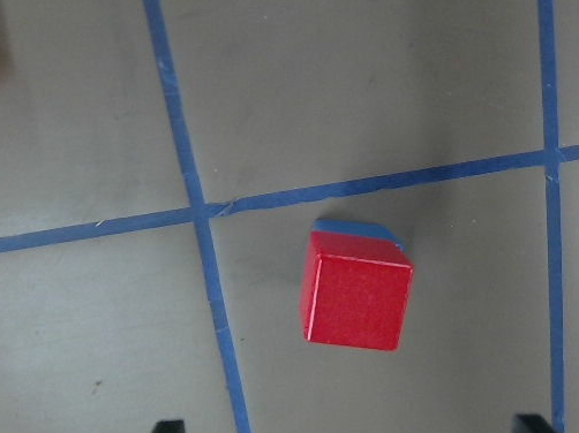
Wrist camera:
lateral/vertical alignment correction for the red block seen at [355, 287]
Right 0.01 meters / up 0.02 meters

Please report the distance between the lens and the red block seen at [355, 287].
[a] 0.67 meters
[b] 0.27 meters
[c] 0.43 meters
[b]

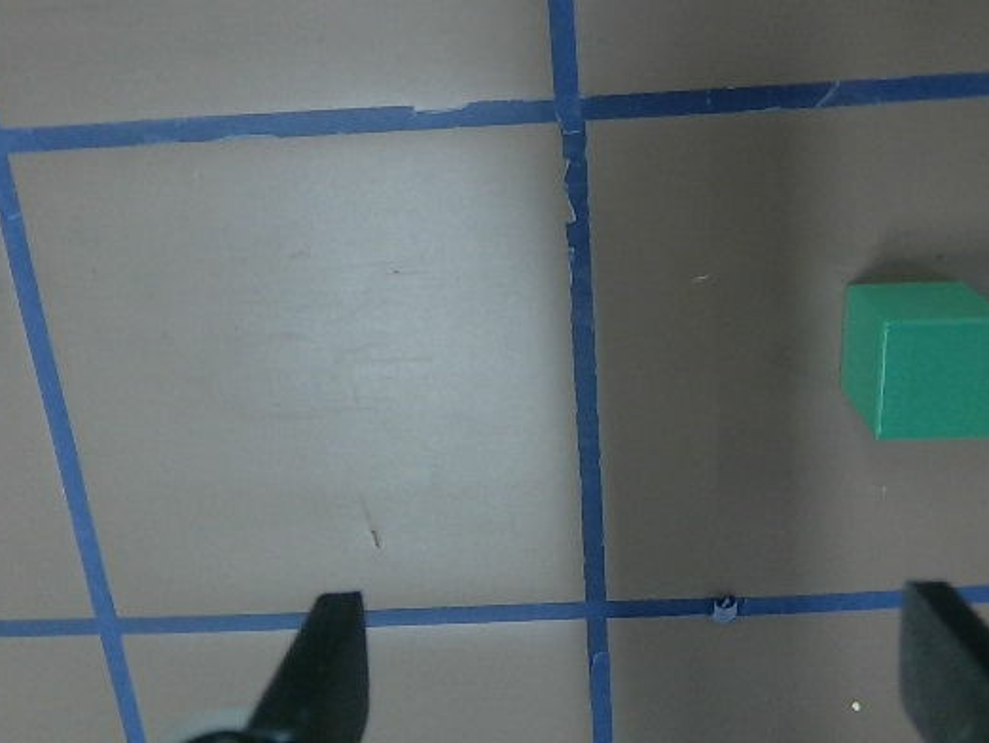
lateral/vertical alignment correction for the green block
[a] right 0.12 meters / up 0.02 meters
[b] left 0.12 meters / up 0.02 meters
[a]

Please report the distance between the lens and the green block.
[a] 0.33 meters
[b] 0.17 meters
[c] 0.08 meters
[a]

